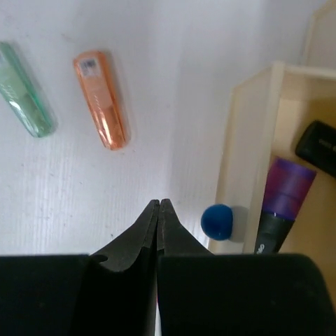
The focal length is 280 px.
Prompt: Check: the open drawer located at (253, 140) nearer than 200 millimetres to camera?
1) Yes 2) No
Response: 1) Yes

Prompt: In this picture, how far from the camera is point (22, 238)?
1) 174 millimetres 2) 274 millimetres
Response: 2) 274 millimetres

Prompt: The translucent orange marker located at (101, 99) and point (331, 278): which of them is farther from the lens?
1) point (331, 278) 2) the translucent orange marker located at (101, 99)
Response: 2) the translucent orange marker located at (101, 99)

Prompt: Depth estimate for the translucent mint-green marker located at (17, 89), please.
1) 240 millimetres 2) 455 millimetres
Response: 1) 240 millimetres

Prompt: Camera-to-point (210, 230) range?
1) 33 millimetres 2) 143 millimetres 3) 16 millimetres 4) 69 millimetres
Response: 2) 143 millimetres

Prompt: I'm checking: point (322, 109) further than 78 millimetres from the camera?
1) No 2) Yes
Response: 2) Yes

